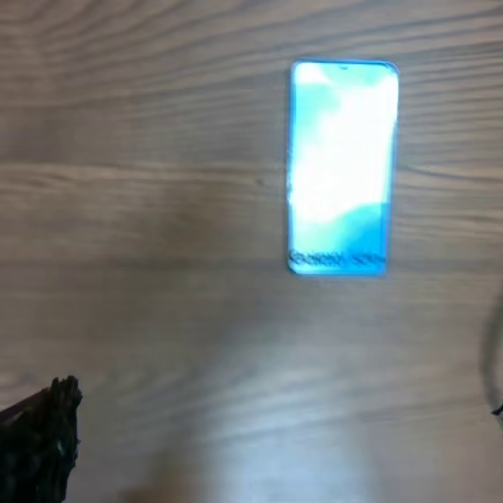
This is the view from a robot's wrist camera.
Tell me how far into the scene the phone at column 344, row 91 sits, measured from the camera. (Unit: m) 0.326
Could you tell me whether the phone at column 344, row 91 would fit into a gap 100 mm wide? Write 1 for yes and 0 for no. 1
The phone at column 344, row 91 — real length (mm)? 156
